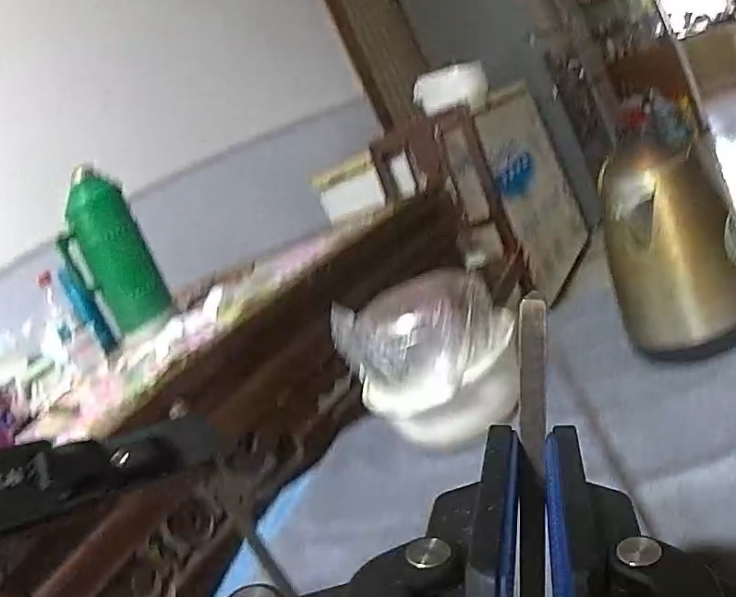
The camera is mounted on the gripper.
Query: Pick the nearer of the carved dark wooden bench at pixel (x=303, y=397) and the green thermos at pixel (x=105, y=259).
Result: carved dark wooden bench
Query: Camera distance of the point at (x=240, y=85) (centimetres)? Just the number.
Result: 205.2
Query: Find the distance between the point at (x=366, y=461) and the camera. In centimetres, please. Just the number.
Result: 64.4
Query: Measure the straight-line distance from the carved dark wooden bench at pixel (x=303, y=397) to the green thermos at pixel (x=105, y=259). In centimetres, please. Just the number.
Result: 46.6
